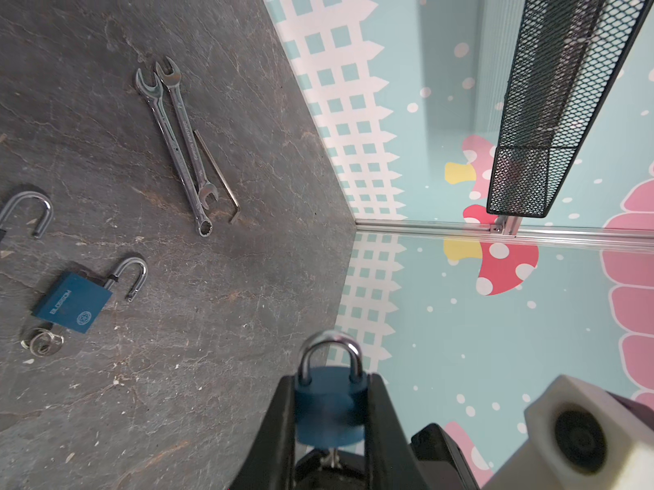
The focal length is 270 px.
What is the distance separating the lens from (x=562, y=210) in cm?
66.5

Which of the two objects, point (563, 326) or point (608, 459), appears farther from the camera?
point (563, 326)

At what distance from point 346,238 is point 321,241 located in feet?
0.561

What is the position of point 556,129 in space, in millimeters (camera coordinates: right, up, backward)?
(374, 177, -442)

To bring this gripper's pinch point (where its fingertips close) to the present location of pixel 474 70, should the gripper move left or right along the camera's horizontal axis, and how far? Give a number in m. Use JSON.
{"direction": "right", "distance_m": 0.251}

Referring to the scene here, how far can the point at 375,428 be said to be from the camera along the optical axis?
0.069 m

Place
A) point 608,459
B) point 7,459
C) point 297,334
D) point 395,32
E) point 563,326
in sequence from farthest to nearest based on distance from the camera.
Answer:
point 563,326, point 297,334, point 395,32, point 7,459, point 608,459

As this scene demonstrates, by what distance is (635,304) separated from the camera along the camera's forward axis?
60.9cm

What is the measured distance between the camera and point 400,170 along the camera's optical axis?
69.1 cm

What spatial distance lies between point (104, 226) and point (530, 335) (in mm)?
814

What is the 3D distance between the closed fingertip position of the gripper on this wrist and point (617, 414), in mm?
106

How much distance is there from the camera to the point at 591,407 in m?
0.105

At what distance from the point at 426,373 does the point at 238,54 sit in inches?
28.48

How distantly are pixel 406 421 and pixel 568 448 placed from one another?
0.632m

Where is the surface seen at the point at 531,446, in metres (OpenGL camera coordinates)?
(0.092, -0.084, -0.126)

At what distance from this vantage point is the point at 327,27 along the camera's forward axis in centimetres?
45.5

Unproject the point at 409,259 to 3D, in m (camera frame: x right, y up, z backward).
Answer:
(0.250, -0.040, -0.836)

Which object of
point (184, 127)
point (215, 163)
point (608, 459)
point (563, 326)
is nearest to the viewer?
point (608, 459)

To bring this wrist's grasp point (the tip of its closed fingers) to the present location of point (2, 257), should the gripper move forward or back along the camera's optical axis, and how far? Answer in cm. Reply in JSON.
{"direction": "forward", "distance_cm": 9.0}

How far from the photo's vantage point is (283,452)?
0.064 meters

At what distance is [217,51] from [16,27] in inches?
7.50

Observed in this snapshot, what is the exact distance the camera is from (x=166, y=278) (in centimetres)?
29.6

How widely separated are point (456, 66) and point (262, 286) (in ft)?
1.566

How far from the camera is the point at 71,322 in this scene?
21.2 centimetres

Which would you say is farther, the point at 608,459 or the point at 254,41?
the point at 254,41

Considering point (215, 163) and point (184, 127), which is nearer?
point (184, 127)

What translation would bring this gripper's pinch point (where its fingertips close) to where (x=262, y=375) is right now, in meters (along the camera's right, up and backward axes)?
(-0.109, -0.159, -0.377)
